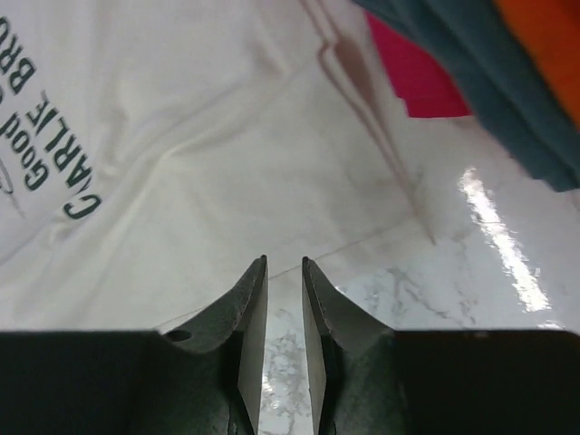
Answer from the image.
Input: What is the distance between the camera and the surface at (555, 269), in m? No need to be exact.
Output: about 0.16 m
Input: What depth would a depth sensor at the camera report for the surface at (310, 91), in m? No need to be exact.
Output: about 0.19 m
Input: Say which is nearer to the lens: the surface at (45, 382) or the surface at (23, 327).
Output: the surface at (45, 382)
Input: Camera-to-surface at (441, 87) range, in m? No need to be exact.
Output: about 0.12 m
